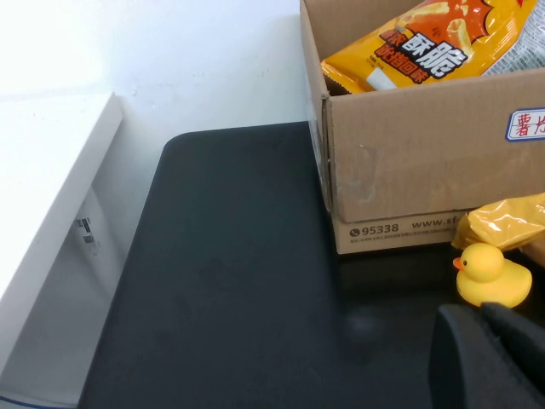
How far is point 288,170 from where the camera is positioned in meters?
0.554

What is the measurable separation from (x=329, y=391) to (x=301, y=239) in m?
0.156

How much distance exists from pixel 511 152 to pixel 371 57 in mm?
163

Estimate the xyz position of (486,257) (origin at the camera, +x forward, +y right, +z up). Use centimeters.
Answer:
(37.6, 15.8, -3.4)

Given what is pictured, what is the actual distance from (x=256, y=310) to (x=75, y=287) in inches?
16.03

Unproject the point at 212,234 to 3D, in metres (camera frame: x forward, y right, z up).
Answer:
(0.484, -0.054, -0.022)

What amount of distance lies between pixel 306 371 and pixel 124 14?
0.448 m

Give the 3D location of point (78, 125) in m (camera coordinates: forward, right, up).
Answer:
(0.607, -0.223, 0.101)

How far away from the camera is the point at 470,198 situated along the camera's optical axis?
1.338ft

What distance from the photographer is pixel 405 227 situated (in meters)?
0.426

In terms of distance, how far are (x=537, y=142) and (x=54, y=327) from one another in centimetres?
60.7

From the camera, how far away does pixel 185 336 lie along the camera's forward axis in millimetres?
392

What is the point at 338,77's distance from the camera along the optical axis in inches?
19.44

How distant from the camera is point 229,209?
20.24 inches

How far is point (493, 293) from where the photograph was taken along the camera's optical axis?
379 mm

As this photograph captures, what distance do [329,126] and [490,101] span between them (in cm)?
11.2

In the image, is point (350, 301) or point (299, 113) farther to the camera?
point (299, 113)

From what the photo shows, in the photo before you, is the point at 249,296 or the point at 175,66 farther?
the point at 175,66

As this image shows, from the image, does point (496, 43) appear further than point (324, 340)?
Yes

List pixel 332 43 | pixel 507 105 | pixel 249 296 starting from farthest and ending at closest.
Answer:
pixel 332 43, pixel 249 296, pixel 507 105

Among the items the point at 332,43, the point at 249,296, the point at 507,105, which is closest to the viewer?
the point at 507,105

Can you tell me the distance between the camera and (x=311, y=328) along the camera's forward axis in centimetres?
38.2

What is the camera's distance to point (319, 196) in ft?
1.682
